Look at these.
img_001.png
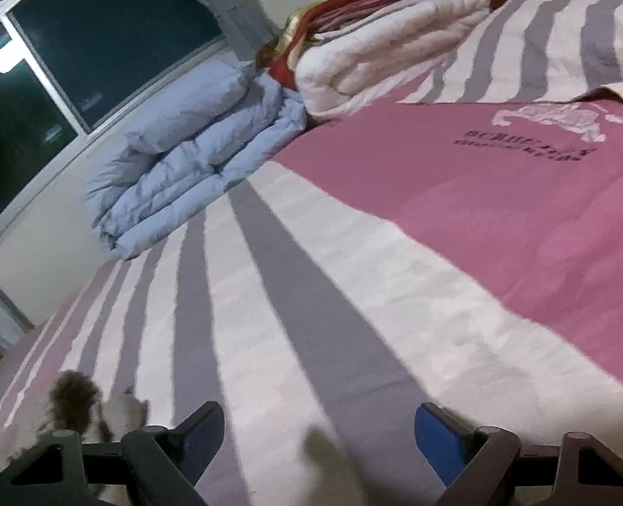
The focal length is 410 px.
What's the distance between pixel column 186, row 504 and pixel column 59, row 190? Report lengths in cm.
181.8 cm.
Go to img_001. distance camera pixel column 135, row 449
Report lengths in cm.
7.7 cm.
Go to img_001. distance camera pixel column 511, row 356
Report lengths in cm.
15.7 cm.
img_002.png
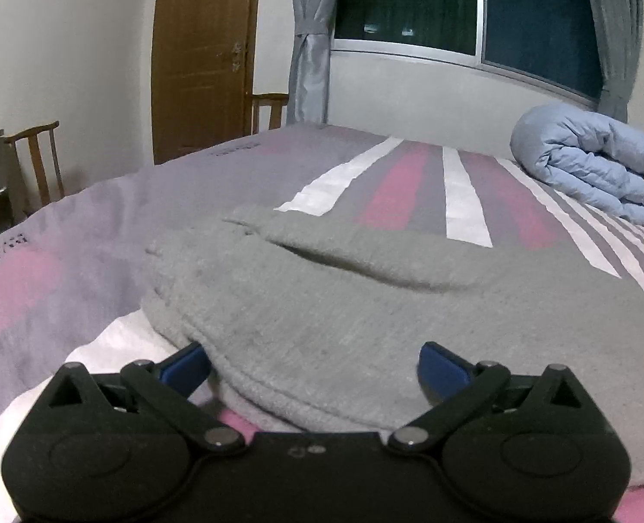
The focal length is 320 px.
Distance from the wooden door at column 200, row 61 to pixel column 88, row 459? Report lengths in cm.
206.3 cm.
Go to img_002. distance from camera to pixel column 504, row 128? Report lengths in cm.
132.7 cm.
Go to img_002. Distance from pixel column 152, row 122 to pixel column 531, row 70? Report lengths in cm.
230.8 cm.
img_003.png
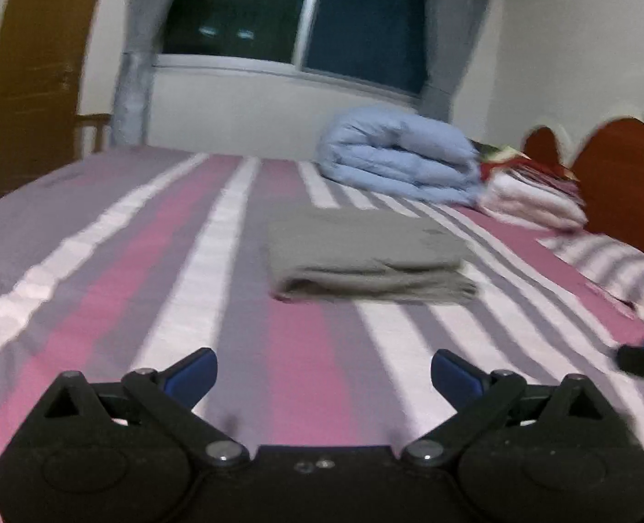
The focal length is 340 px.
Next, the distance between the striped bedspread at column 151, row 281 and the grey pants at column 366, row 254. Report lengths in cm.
24.5 cm.
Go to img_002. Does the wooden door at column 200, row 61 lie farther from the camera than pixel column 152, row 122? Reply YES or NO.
NO.
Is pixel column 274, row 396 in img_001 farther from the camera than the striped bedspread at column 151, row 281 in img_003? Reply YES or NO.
NO.
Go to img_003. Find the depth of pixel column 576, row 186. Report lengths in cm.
107.3 cm.
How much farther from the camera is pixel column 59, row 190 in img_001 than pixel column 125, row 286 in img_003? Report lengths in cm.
118.3 cm.
